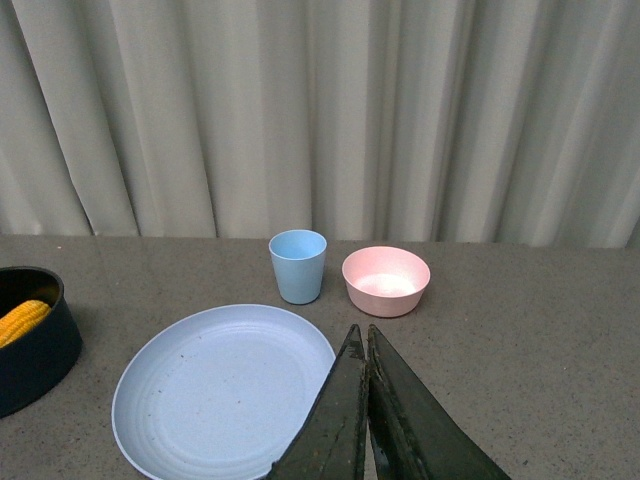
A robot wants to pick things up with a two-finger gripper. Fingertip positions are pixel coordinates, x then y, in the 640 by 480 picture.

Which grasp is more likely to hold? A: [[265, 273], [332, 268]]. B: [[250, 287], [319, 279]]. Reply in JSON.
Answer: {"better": "A", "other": "slips"}

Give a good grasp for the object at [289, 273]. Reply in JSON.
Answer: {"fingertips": [[265, 276], [332, 272]]}

